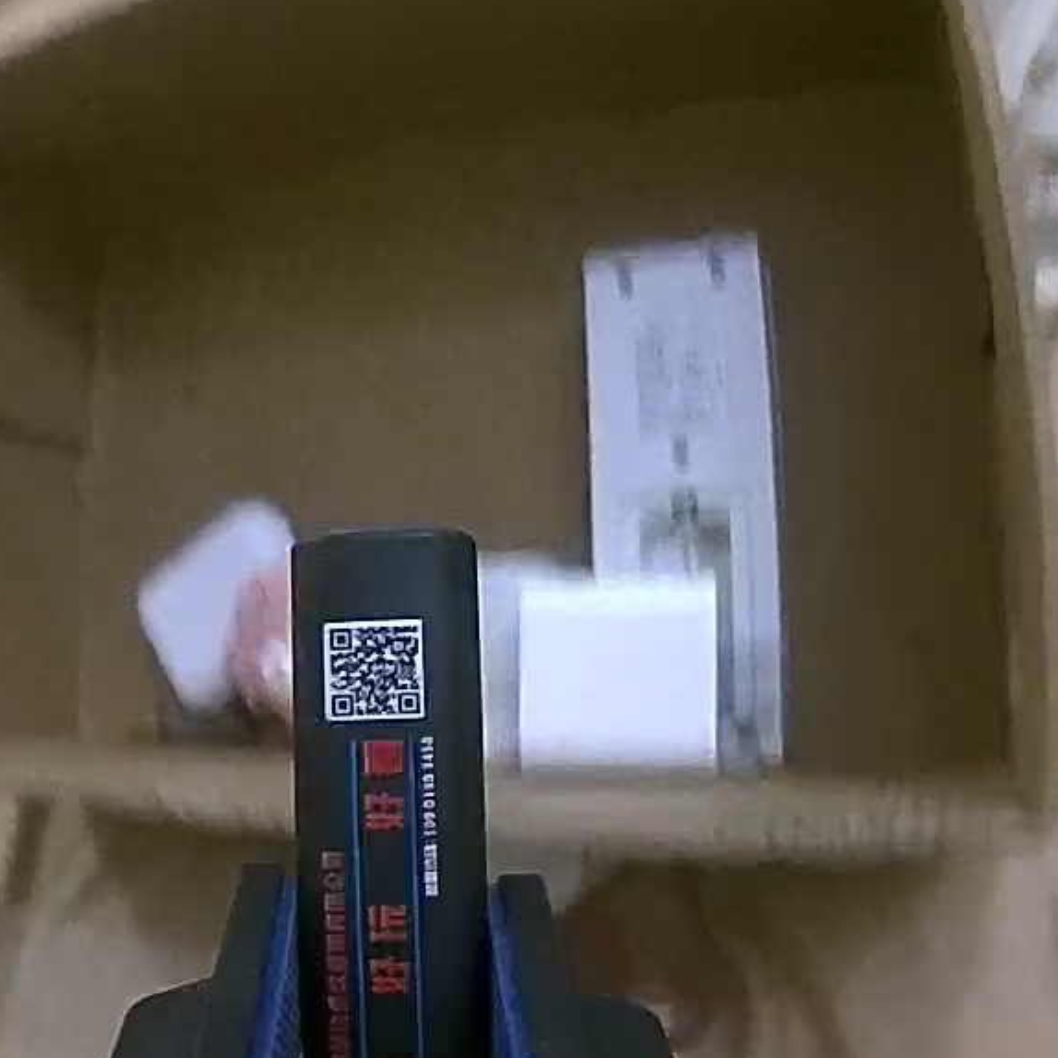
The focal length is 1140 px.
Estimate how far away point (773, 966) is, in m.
0.229
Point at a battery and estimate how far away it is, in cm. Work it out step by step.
Position in the image: (387, 684)
Edge pixels: (296, 905), (484, 902)
Size in pixels = sqrt((484 - 296)^2 + (905 - 902)^2) = 188 px
Real size: about 1.9 cm
Distance = focal length * real size / size in pixels = 1140 * 1.9 / 188 = 11.5 cm
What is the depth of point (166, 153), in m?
0.313
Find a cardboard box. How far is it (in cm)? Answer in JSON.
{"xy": [266, 120], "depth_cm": 29.5}
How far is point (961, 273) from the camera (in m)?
0.239
